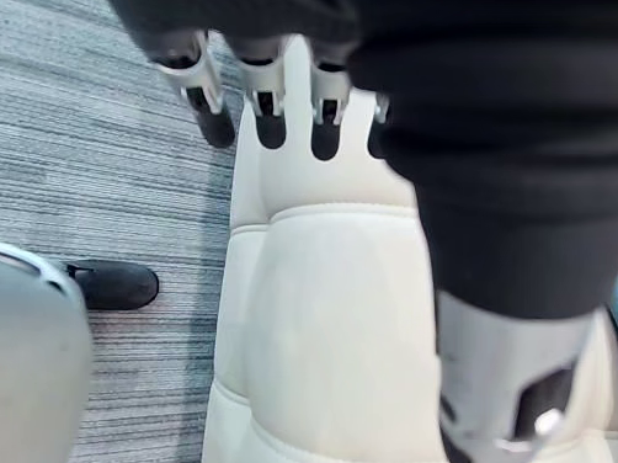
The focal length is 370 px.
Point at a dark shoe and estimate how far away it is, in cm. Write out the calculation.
Position in the image: (111, 283)
Opposite edges: (112, 261), (112, 309)
Apparent size = 309 − 261 = 48 px
Physical size ≈ 6.4 cm
Distance from the camera = focal length × physical size / apparent size = 370 × 6.4 / 48 = 49.3 cm
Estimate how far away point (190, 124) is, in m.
0.58
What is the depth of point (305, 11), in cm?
6.6
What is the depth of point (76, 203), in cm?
50.5
